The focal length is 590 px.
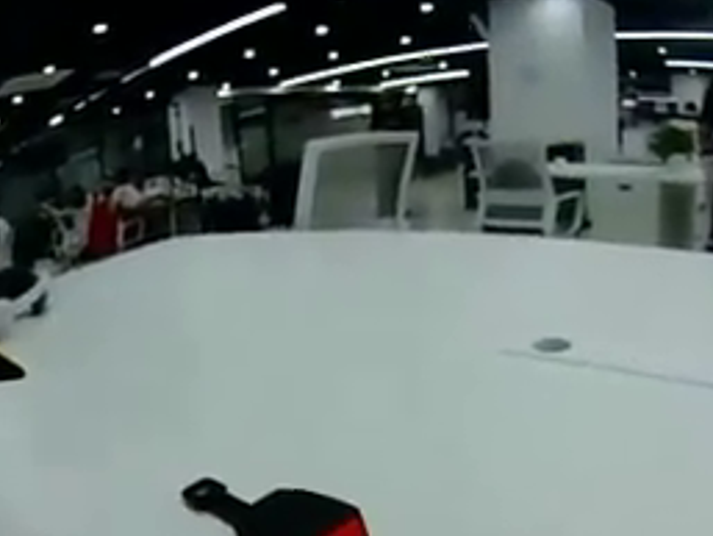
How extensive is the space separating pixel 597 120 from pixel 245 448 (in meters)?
5.249

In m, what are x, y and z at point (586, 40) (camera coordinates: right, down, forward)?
(1.953, -2.208, 4.875)

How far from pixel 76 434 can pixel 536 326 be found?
1.791ft

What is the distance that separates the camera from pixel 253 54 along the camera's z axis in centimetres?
683.7

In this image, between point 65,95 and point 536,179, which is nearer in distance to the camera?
point 536,179

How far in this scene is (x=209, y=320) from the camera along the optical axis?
916 millimetres

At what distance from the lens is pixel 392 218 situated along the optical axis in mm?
1779

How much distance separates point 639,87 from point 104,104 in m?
5.987

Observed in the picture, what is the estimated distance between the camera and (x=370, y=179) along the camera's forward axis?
1736mm

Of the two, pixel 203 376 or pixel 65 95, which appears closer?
pixel 203 376

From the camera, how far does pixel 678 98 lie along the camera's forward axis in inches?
212.79

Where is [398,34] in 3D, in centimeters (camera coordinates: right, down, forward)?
(35.1, -274.1, 649.8)

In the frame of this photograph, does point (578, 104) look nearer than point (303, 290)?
No

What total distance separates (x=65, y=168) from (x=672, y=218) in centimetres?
615.8

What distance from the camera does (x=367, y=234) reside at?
154.6cm

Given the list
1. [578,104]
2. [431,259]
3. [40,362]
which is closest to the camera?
[40,362]

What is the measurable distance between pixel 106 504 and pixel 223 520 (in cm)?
12.1

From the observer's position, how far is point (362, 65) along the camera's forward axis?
6.720m

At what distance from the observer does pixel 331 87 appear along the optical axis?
6.819 m

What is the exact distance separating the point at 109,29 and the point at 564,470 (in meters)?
7.073

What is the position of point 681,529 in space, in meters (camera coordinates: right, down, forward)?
(0.191, 0.151, 0.284)

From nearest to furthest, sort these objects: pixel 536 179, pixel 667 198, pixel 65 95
pixel 667 198
pixel 536 179
pixel 65 95

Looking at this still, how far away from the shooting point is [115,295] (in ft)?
4.244
